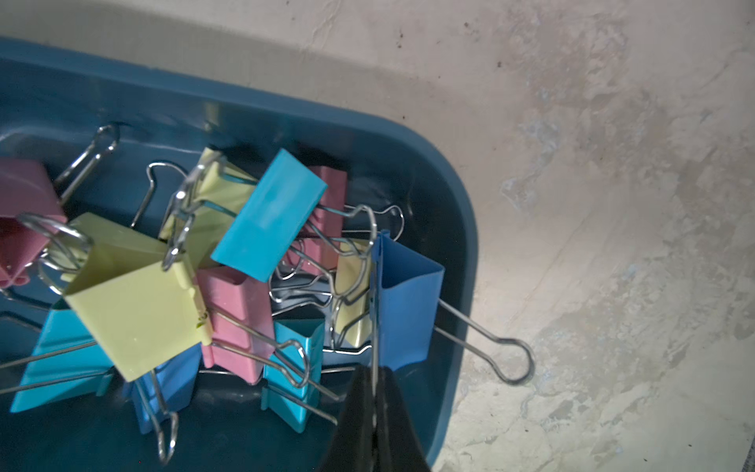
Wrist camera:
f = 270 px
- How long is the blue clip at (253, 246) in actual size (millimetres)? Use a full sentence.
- The estimated length of the blue clip at (253, 246) is 50 mm.
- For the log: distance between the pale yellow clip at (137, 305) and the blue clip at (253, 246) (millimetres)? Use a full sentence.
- The direct distance between the pale yellow clip at (137, 305) and the blue clip at (253, 246) works out to 47 mm.
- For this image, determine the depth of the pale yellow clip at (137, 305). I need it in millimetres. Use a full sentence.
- The pale yellow clip at (137, 305) appears at a camera distance of 104 mm.
